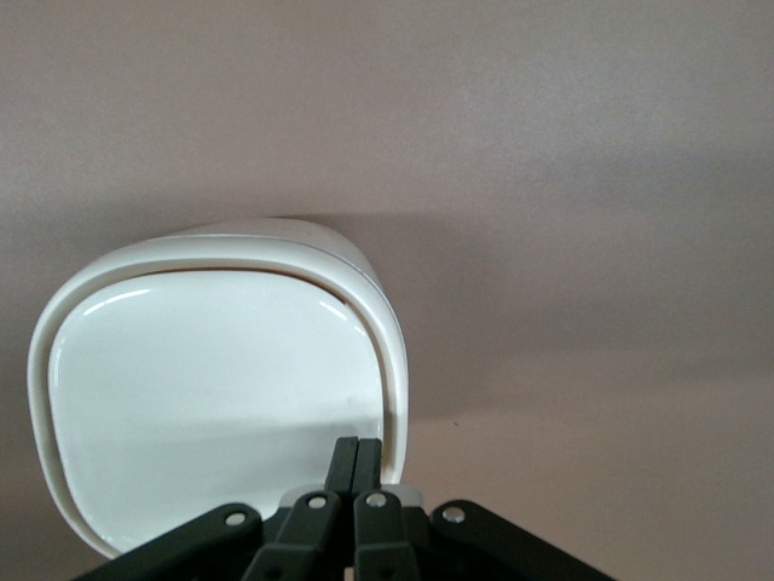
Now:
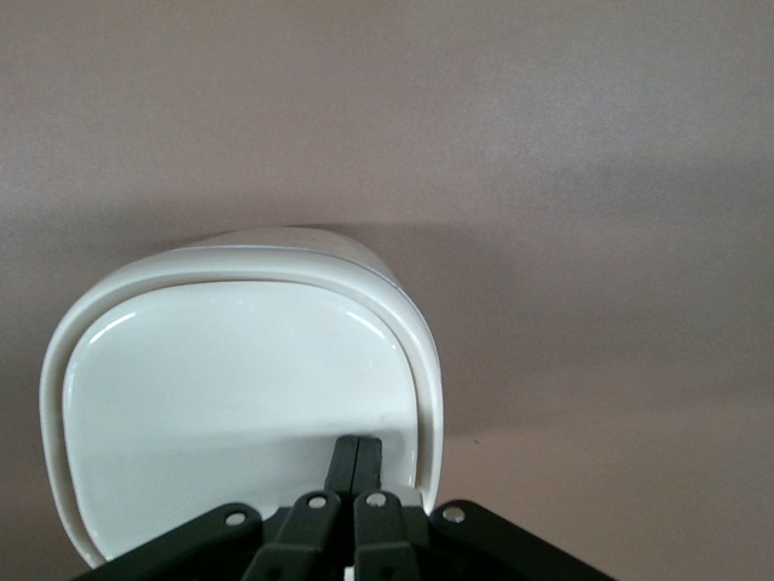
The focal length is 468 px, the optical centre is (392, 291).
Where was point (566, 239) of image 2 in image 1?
[539, 227]
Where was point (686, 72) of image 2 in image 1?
[652, 64]
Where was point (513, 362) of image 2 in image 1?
[490, 346]
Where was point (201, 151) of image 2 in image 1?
[183, 145]
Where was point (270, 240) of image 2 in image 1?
[250, 230]
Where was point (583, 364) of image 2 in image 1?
[558, 348]
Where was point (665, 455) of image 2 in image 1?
[639, 435]
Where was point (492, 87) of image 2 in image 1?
[465, 80]
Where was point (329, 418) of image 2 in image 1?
[299, 395]
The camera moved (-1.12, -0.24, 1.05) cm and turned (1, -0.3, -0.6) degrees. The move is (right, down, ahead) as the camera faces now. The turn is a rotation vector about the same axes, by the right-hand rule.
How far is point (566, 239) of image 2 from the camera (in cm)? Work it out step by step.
Match in image 1: (539, 227)
Lens distortion: small
Corrected for the turn = (539, 227) rotated by (-1, 0.3, 0.6) degrees = (542, 237)
Shift in x = 542 - 566 = -24 px
Pixels from centre = 542 - 392 = 150 px
Depth = (focal length · move right - pixels from centre · move ahead) / shift = (468 · (-1.12) - 150 · 1.05) / (-24) = (-524.16 - 157.5) / (-24) = -681.66 / (-24) = 28.4 cm
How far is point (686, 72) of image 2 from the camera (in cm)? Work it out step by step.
Match in image 1: (652, 64)
Lens distortion: small
Corrected for the turn = (652, 64) rotated by (-1, 0.3, 0.6) degrees = (655, 76)
Shift in x = 655 - 686 = -31 px
Pixels from centre = 655 - 392 = 263 px
Depth = (focal length · move right - pixels from centre · move ahead) / shift = (468 · (-1.12) - 263 · 1.05) / (-31) = (-524.16 - 276.15) / (-31) = -800.31 / (-31) = 25.8 cm
